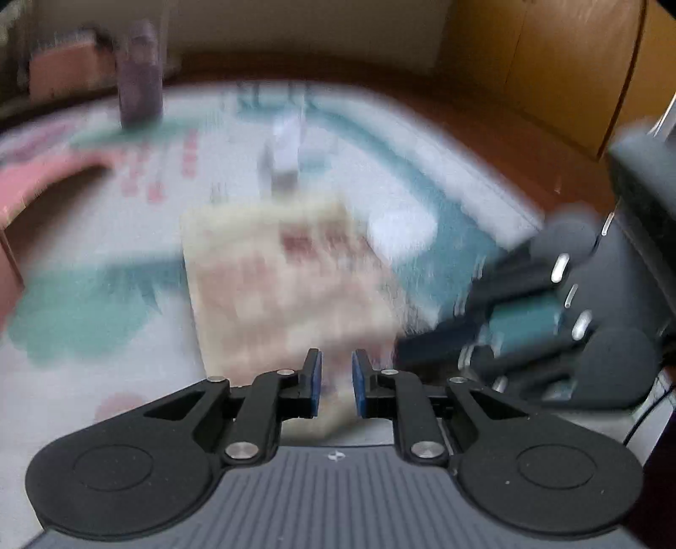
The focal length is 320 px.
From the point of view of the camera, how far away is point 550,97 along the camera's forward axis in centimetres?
83.4

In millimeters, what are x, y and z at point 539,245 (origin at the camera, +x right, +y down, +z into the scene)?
(120, -21, 157)

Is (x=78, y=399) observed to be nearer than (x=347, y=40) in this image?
Yes

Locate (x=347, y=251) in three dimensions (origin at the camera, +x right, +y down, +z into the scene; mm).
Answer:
(10, -23, 244)

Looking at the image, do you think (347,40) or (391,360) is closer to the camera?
(391,360)

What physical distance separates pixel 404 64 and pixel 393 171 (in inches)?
54.18

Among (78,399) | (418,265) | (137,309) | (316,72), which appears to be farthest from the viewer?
(316,72)

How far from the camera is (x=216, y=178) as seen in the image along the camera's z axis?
0.339 m

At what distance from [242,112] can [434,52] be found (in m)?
1.385

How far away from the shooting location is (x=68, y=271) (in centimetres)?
20.5

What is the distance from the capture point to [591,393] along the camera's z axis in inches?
3.73

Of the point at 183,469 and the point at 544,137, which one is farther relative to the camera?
the point at 544,137

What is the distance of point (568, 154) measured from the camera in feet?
2.775

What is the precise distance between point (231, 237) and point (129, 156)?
0.306 m

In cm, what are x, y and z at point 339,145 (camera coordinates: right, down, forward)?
(0.8, -21.0, 45.9)

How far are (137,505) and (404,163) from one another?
48.4 cm

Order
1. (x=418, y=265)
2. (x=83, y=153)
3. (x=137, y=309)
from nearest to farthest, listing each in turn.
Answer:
(x=137, y=309) → (x=418, y=265) → (x=83, y=153)

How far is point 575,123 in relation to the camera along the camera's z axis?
0.776 meters

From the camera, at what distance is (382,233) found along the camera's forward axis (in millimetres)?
301

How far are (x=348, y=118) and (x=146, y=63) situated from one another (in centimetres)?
41.7

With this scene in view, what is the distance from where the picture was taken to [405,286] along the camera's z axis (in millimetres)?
252

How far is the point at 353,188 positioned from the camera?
1.177 ft

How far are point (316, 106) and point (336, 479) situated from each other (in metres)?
0.719
